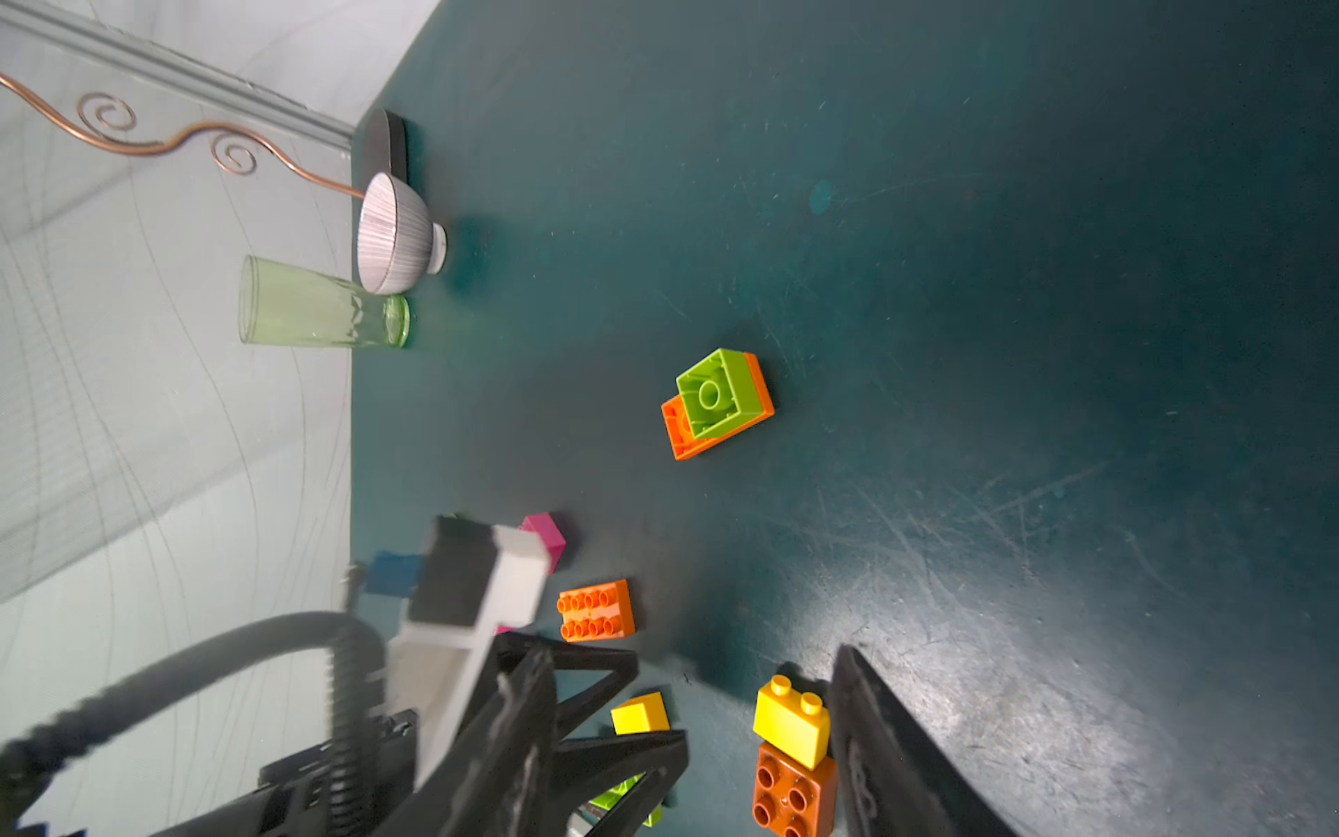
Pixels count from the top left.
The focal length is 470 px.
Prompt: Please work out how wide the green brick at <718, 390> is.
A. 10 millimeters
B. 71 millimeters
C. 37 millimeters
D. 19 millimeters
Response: C

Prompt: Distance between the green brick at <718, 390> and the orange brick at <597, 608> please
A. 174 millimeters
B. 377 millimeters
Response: A

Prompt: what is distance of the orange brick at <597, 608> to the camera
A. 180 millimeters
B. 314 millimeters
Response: B

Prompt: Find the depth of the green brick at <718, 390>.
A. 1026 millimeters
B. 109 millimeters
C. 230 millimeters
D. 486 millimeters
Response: C

